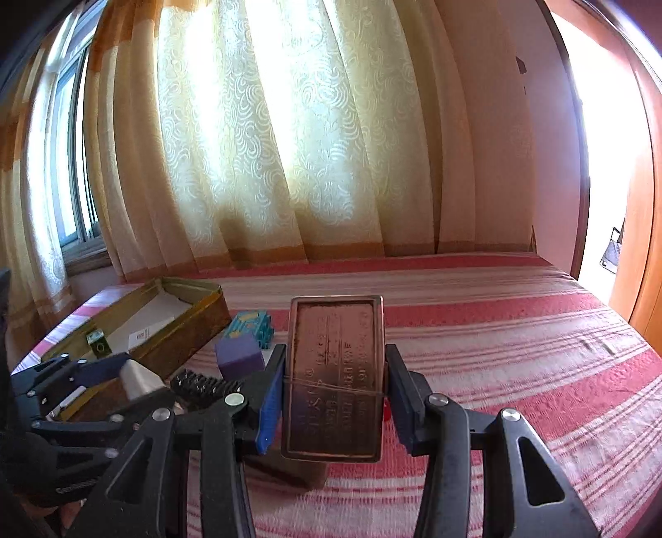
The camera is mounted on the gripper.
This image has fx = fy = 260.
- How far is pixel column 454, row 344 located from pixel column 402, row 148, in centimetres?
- Roughly 34.0 cm in a straight line.
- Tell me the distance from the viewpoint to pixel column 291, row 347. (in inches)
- About 4.2 in.
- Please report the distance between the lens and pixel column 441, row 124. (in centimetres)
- Maybe 34.6 cm.
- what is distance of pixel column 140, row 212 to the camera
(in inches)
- Somewhere near 17.6 in.
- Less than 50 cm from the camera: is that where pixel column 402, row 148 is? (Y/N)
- Y.
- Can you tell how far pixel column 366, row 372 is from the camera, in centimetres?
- Pixel column 366, row 372 sits about 9.8 cm away.
